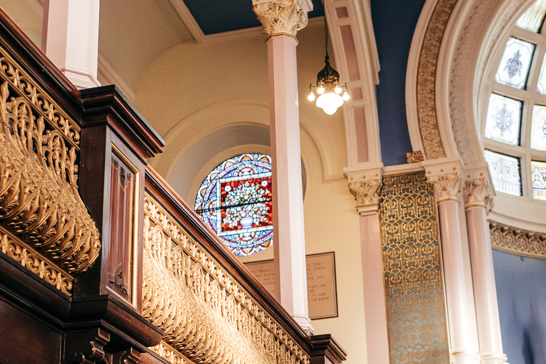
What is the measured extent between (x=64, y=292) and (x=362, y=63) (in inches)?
389

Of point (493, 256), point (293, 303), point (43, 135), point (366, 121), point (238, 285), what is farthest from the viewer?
point (493, 256)

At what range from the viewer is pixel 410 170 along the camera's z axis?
511 inches

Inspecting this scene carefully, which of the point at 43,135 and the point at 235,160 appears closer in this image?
the point at 43,135

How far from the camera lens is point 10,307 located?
11.8 ft

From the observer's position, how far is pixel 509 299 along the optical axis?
16.7 metres

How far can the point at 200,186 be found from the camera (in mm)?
14816

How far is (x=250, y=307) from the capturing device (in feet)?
20.3

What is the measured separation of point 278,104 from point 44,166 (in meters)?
4.71

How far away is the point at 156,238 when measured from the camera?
4.83m

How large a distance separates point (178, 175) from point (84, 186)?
10.2 metres

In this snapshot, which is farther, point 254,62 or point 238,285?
point 254,62

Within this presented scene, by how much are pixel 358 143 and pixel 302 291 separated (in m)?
5.67

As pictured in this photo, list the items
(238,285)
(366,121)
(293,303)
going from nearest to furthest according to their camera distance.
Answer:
(238,285)
(293,303)
(366,121)

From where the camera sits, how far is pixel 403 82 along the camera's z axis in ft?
44.7

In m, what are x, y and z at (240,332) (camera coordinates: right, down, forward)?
(-0.20, 0.93, 5.91)

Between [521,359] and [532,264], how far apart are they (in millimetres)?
1909

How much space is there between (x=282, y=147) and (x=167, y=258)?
339 centimetres

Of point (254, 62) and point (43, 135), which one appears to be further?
point (254, 62)

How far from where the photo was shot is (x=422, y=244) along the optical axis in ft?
41.0

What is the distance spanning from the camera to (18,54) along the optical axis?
3.88m

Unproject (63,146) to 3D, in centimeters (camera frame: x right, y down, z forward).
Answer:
(-87, -14, 410)

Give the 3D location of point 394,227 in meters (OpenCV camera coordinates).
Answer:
(1.63, 0.60, 12.74)
